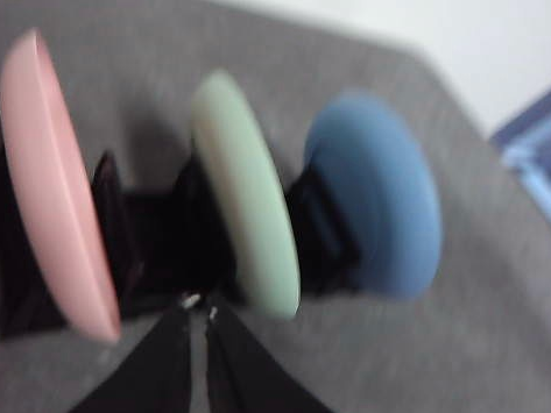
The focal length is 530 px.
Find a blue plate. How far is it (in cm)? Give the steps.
Position in the image: (362, 150)
Edges: (341, 96), (417, 294)
Apparent size = √((417 - 341)² + (294 - 96)²) = 212 px
Physical size ≈ 18.5 cm
Distance = focal length × physical size / apparent size = 530 × 18.5 / 212 = 46.2 cm
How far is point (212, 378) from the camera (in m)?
0.107
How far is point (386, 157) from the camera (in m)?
0.421
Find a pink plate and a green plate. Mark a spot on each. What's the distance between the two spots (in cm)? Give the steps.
Pink plate: at (44, 158), depth ≈ 24.1 cm
Green plate: at (231, 149), depth ≈ 32.9 cm
Offset in the image plane ≈ 9.1 cm
Depth offset = 32.9 - 24.1 = 8.8 cm
Straight-line distance = √(offset in the image plane² + depth offset²) = √(9.1² + 8.8²) = 12.7 cm
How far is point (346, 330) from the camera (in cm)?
52.2
